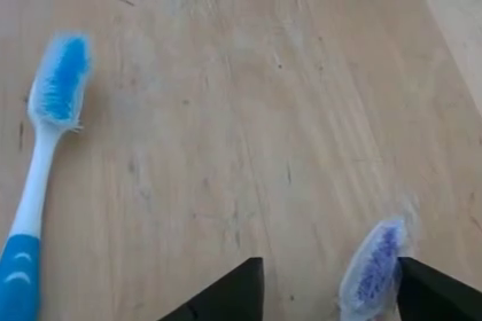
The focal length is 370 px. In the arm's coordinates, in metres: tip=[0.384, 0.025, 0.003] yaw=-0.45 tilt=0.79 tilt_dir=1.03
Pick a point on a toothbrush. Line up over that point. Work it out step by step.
Toothbrush: at (9, 305)
Where the gripper would land: (325, 275)
Gap right in the picture ≈ -0.085 m
Gap up in the picture ≈ -0.012 m
Picture right, in the arm's axes = (cos(yaw), sin(yaw)) = (cos(-0.45), sin(-0.45)) = (0.900, -0.435)
Picture up, in the arm's axes = (-sin(yaw), cos(yaw)) = (0.435, 0.900)
Move = gap right × picture right + gap up × picture up = -0.085 × (0.900, -0.435) + (-0.012) × (0.435, 0.900) = (-0.082, 0.026) m
Goal = tip + move = (0.384, 0.025) + (-0.082, 0.026) = (0.302, 0.051) m
Distance to move = √((-0.082)² + 0.026²) = 0.086 m
Lined up already (within 0.02 m)? 0.086 ≥ 0.02, so no
